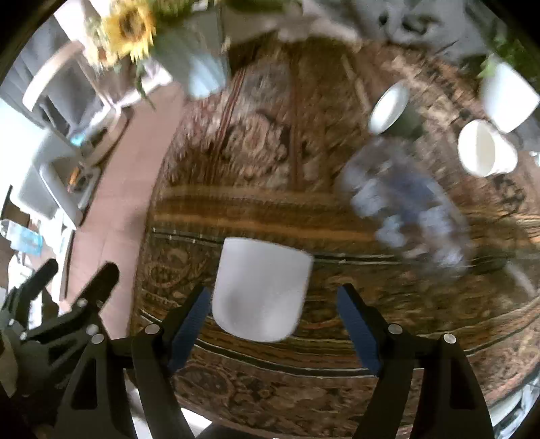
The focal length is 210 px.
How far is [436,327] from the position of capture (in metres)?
0.14

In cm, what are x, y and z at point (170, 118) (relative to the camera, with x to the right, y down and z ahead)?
(-19.1, -21.2, 31.3)

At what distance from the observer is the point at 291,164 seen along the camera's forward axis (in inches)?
8.67

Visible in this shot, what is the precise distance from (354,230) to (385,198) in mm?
62

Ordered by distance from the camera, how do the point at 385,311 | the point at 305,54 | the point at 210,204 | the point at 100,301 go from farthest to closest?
the point at 305,54
the point at 210,204
the point at 385,311
the point at 100,301

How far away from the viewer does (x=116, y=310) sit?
20.5 cm

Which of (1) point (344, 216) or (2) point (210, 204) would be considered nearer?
(1) point (344, 216)

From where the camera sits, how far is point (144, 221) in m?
0.24

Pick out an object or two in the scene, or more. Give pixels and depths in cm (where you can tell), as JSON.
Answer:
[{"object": "dark cup", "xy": [393, 110], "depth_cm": 17.7}, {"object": "white mug", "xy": [486, 149]}, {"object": "plain white cup", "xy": [261, 289]}, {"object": "white pot", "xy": [508, 96]}, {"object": "patterned cloth", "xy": [256, 189], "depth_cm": 21.7}, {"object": "clear plastic bottle", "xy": [408, 203]}]

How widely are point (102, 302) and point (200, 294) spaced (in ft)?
0.23

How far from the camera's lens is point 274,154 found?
22.9 centimetres

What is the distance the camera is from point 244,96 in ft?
0.93

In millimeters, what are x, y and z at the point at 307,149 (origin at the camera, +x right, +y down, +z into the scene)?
(40, -94, 223)

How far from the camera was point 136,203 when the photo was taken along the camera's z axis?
254 millimetres

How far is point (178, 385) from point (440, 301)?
28.3 centimetres

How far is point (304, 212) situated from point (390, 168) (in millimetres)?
95

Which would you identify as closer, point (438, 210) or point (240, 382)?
point (438, 210)

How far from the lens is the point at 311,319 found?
6.51 inches
